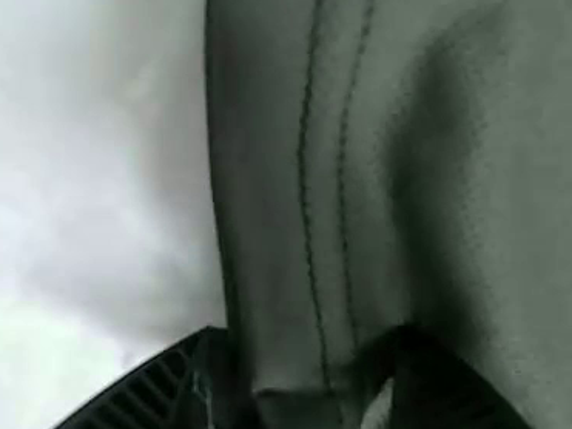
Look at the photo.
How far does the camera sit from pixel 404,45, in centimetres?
11.5 centimetres
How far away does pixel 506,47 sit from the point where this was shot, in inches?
4.6 inches
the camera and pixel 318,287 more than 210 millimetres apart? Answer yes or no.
no
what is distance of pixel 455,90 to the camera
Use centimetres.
11.6 centimetres
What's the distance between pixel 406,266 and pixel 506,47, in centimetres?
4.1 centimetres
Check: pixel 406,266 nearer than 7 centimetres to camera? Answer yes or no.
no
